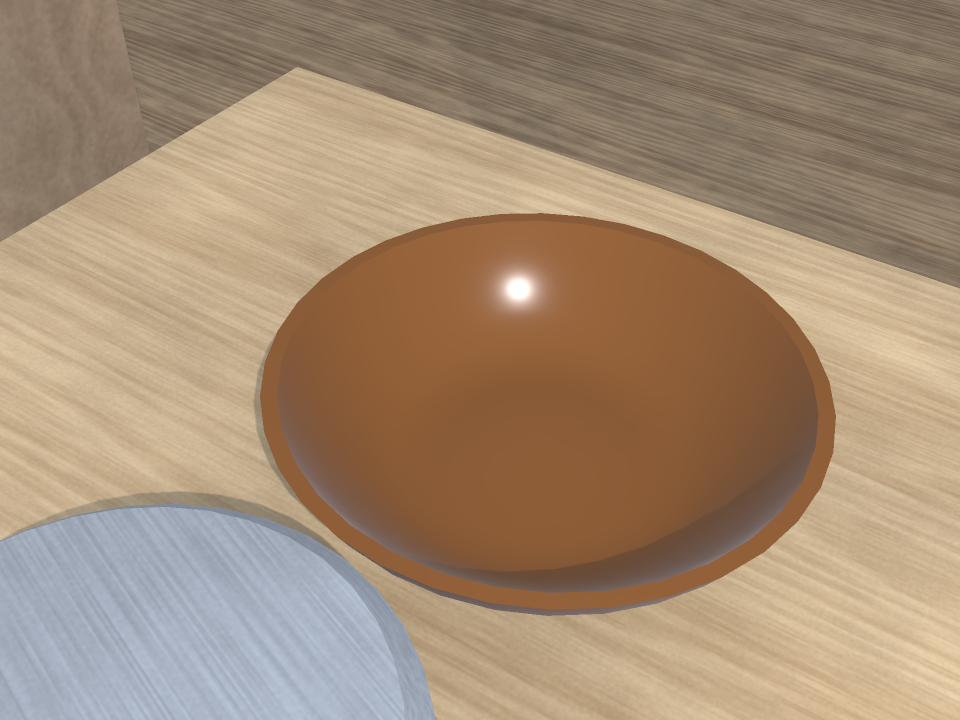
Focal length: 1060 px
Compute the depth of the bowl at <547, 413> in camera coordinates. Give it in inches. Round it. Say it as you would aloud.
=> Nine inches.
Compute the depth of the spot at <632, 139> in camera coordinates. Give it in inches. Round it. Say it as you would aloud.
=> Sixty-three inches.
Compute the depth of the spot at <489, 151> in camera coordinates. Give it in inches. Round it. Say it as you would aloud.
=> Twelve inches.
Compute the depth of the spot at <738, 419> in camera coordinates. Give it in inches. Round it. Say it as you would aloud.
=> Eight inches.
Compute the depth of the spot at <628, 322> in camera coordinates. Give it in inches. Round it. Say it as you would aloud.
=> Nine inches.
Compute the depth of the spot at <182, 719> in camera coordinates. Give it in inches. Round it. Say it as you would aloud.
=> Five inches.
